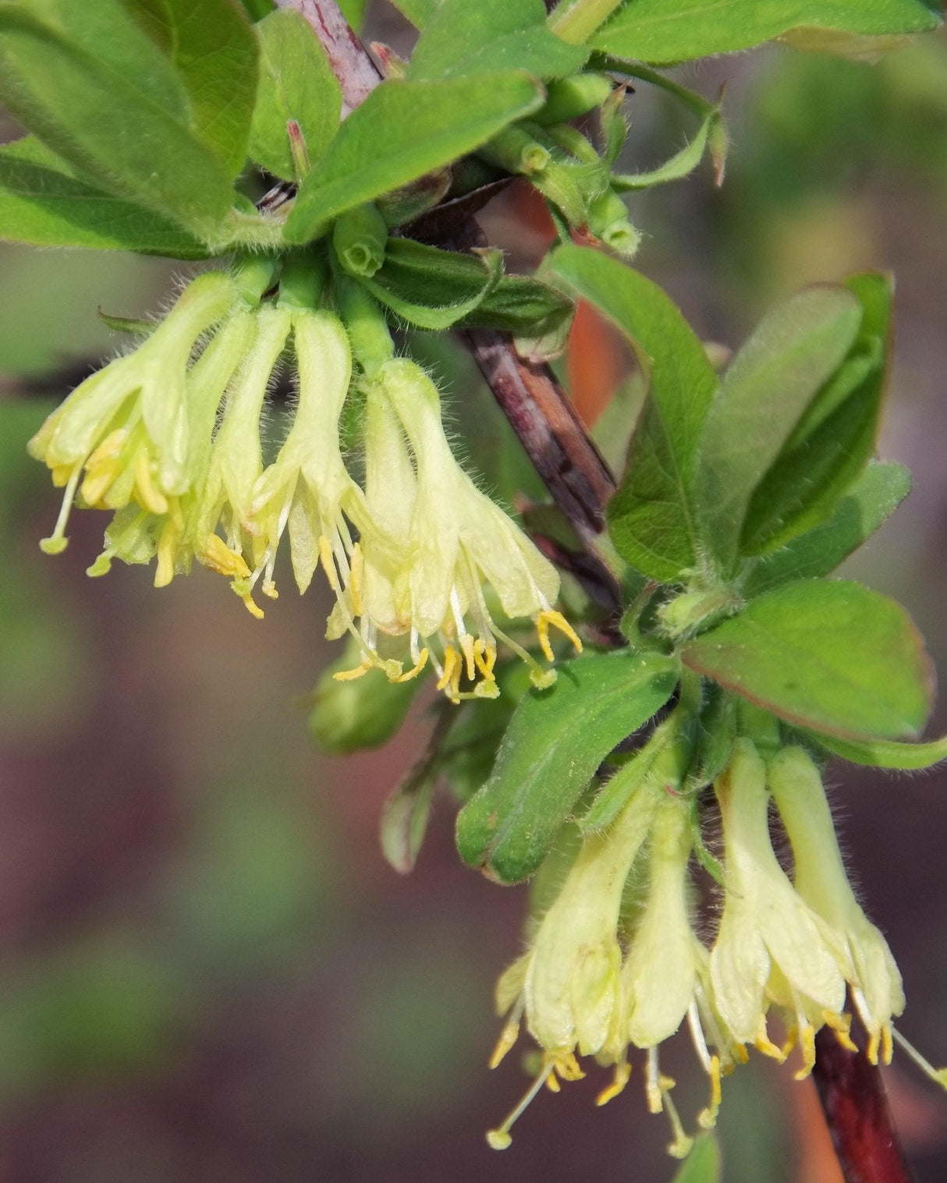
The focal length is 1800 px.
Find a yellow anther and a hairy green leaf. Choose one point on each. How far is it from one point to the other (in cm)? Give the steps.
Yellow anther: pixel (356, 580), depth ≈ 8.8 cm
Hairy green leaf: pixel (663, 416), depth ≈ 8.4 cm
Offset across the image ≈ 1.6 cm
Depth offset = 8.8 - 8.4 = 0.4 cm
Straight-line distance = sqrt(offset across the image^2 + depth offset^2) = sqrt(1.6^2 + 0.4^2) = 1.6 cm
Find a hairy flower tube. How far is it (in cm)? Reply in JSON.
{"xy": [574, 958], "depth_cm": 9.5}
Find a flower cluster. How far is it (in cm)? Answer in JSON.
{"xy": [309, 494], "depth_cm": 9.0}
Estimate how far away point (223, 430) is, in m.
0.09
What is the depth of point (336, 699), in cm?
12.5
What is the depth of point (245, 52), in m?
0.08
